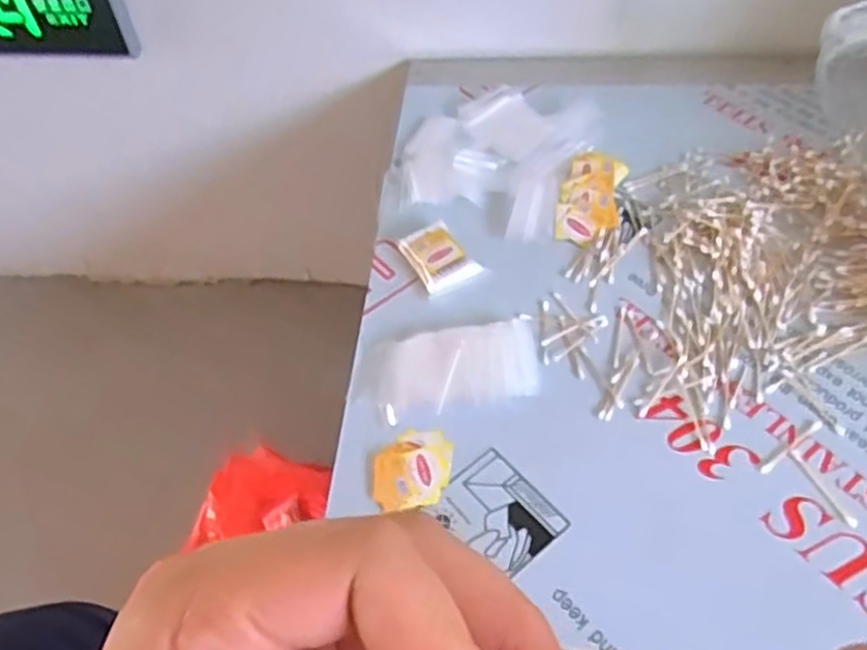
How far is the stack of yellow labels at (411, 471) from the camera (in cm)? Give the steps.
Endpoints: (371, 471), (451, 471)
Real size: about 6.6 cm
Size in pixels = 451 - 371 = 80 px
Focal length: about 770 px
Distance = focal length * real size / size in pixels = 770 * 6.6 / 80 = 63.5 cm
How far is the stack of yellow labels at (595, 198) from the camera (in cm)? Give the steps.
Endpoints: (599, 152), (581, 245)
Real size: about 10.0 cm
Size in pixels = sqrt((599 - 581)^2 + (245 - 152)^2) = 95 px
Distance = focal length * real size / size in pixels = 770 * 10.0 / 95 = 81.1 cm
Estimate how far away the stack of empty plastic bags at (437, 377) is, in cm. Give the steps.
Endpoints: (356, 390), (536, 351)
Real size: about 16.5 cm
Size in pixels = sqrt((536 - 356)^2 + (390 - 351)^2) = 184 px
Distance = focal length * real size / size in pixels = 770 * 16.5 / 184 = 69.0 cm
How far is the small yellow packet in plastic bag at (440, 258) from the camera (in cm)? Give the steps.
Endpoints: (420, 230), (458, 284)
Real size: about 6.7 cm
Size in pixels = sqrt((458 - 420)^2 + (284 - 230)^2) = 66 px
Distance = focal length * real size / size in pixels = 770 * 6.7 / 66 = 78.2 cm
